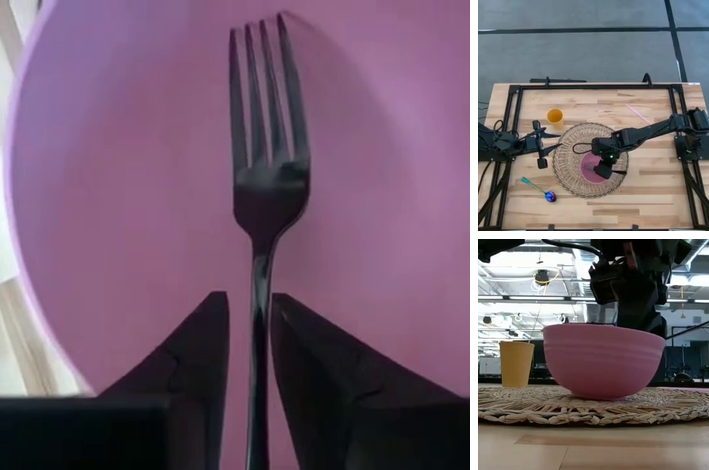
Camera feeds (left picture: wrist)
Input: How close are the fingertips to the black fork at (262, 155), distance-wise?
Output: Around 0.048 meters, I'd say.
